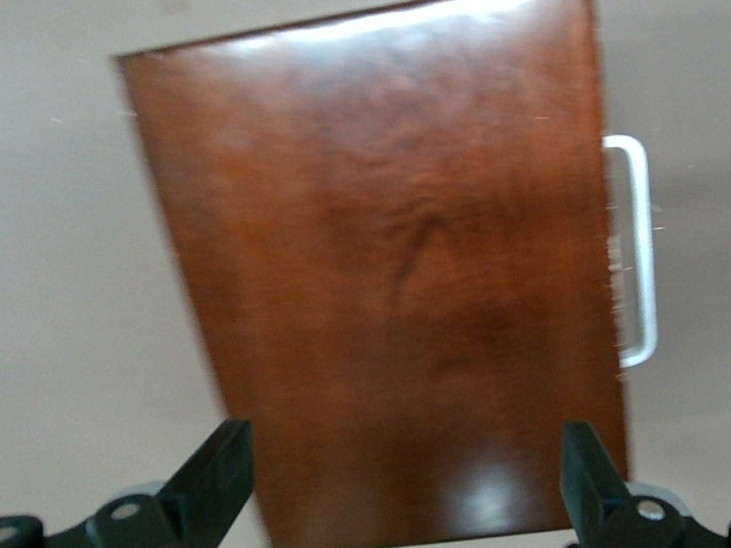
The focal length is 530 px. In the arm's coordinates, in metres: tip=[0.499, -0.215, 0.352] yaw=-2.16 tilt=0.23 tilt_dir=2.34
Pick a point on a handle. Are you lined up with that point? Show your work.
Handle: pixel (644, 240)
Spot straight below the gripper: (432, 270)
Error right in the image ≈ 0.193 m
Error up in the image ≈ -0.048 m (as if seen from straight overhead; perspective puts the point's pixel above the landing spot)
Image right, in the arm's axes = (cos(yaw), sin(yaw)) = (cos(-2.16), sin(-2.16)) = (-0.556, -0.831)
Image up, in the arm's axes = (-sin(yaw), cos(yaw)) = (0.831, -0.556)
Move = error right · image right + error up · image up = 0.193 · (-0.556, -0.831) + (-0.048) · (0.831, -0.556) = (-0.147, -0.134) m
Target = tip + move = (0.499, -0.215) + (-0.147, -0.134) = (0.352, -0.349) m
Distance to move = √((-0.147)² + (-0.134)²) = 0.199 m
Lined up (within 0.02 m)? 0.199 ≥ 0.02, so no
